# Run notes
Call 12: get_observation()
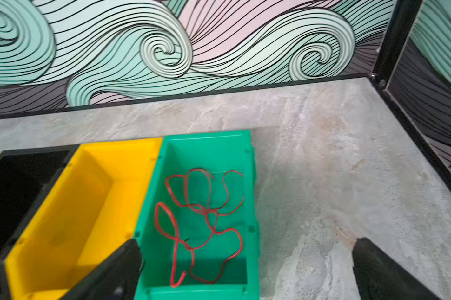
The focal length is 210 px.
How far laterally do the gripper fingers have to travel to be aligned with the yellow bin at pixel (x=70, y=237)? left by 21.4 cm
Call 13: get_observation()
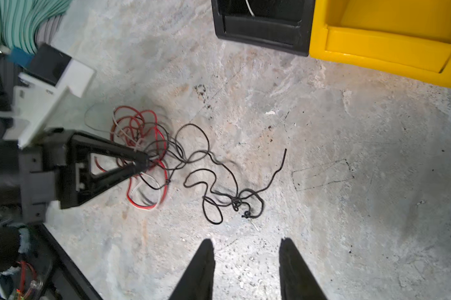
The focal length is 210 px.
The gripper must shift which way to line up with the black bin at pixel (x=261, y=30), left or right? right
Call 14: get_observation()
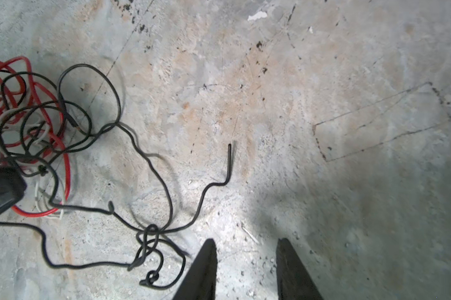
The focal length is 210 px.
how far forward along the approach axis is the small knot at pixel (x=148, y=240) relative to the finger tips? about 3.4 cm
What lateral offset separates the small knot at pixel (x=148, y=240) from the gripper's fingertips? left by 6.3 cm
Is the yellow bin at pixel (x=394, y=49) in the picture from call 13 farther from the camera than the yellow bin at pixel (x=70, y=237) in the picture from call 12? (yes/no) no
